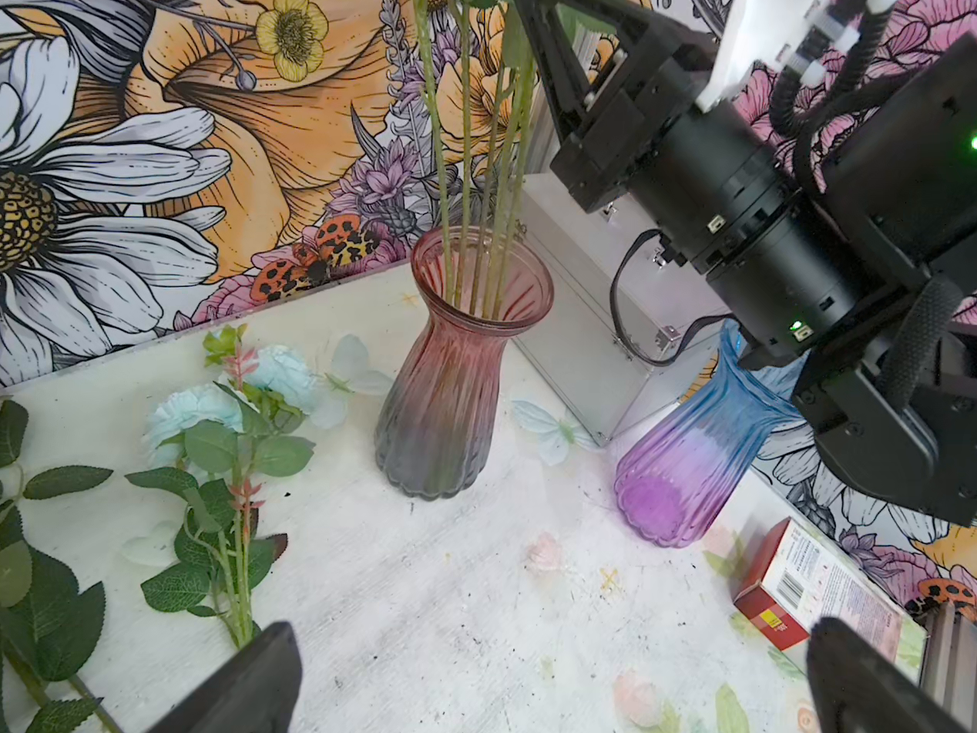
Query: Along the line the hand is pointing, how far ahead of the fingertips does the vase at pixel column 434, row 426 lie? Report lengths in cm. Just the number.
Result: 28.1
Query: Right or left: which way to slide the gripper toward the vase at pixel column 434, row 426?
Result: left
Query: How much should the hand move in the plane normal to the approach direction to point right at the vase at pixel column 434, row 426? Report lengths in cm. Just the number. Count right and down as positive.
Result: (-9.9, 14.1)
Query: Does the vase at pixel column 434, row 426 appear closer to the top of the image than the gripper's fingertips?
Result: yes
